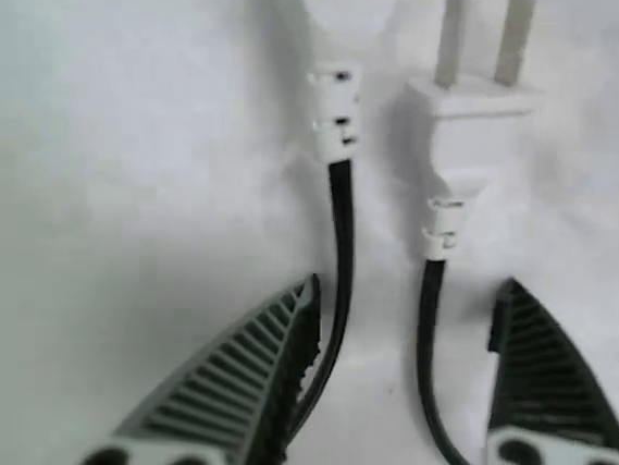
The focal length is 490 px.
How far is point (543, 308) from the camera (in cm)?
10.5
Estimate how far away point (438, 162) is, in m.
0.093
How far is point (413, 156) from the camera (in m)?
0.100
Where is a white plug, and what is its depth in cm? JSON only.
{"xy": [468, 115], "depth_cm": 8.9}
